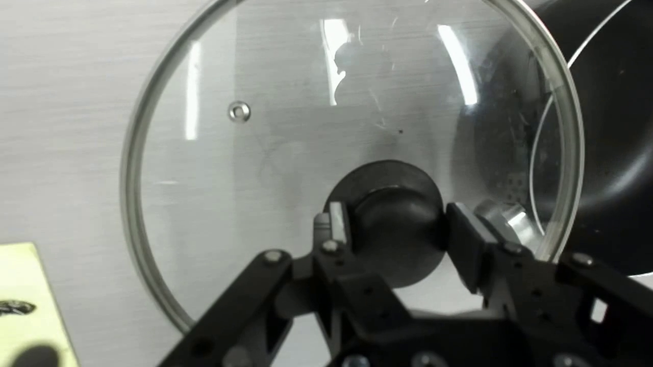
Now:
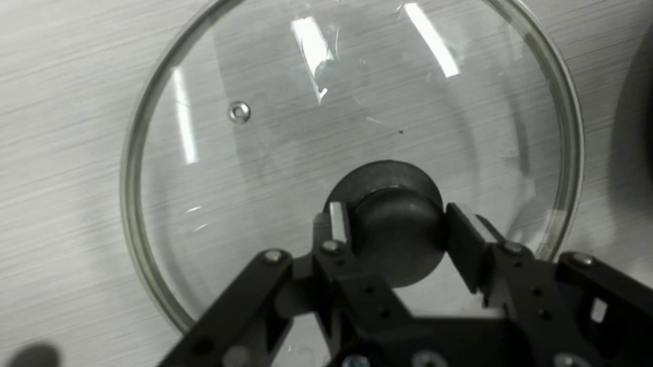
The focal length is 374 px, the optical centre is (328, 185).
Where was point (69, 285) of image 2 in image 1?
[34, 151]
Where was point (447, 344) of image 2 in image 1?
on the gripper
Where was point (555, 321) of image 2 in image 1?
on the gripper
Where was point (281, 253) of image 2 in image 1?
on the gripper
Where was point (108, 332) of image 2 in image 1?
[58, 197]
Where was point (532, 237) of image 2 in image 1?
hidden
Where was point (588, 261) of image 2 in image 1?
on the gripper
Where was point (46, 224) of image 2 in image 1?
[26, 96]
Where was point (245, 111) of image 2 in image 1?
moved
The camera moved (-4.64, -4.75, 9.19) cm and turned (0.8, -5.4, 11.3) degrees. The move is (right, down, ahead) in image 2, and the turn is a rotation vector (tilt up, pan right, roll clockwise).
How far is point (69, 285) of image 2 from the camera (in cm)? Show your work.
Match in image 1: (34, 151)
Lens distortion: small
Corrected for the turn = (34, 151) rotated by (-0.8, 5.4, -11.3) degrees = (87, 209)
Shift in y = 209 − 285 = -76 px
Pixels from centre = 209 − 185 = 24 px
Depth = (focal length × move down − pixels from centre × move ahead) ÷ shift = (374 × (-4.75) − 24 × 9.19) ÷ (-76) = (-1776.5 − 220.56) ÷ (-76) = -1997.06 ÷ (-76) = 26.3 cm
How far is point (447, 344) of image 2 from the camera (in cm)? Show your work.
Match in image 1: it moves with the camera, so can't triangulate
Depth by eye ≈ 8.4 cm
